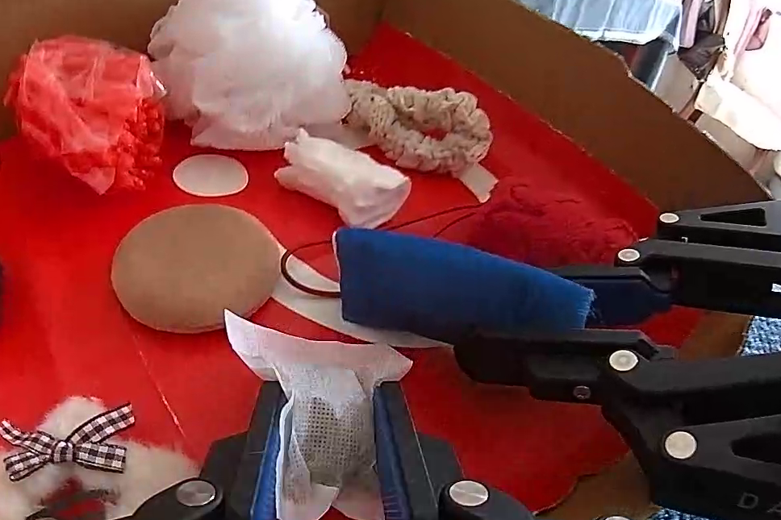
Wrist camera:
Hey, how wide's the blue cloth at (402, 282), in inches? Return JSON.
=> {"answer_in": 1.1}
Pick the nearer of the white plush toy at (2, 504) and the blue cloth at (402, 282). Return JSON.
=> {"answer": "white plush toy"}
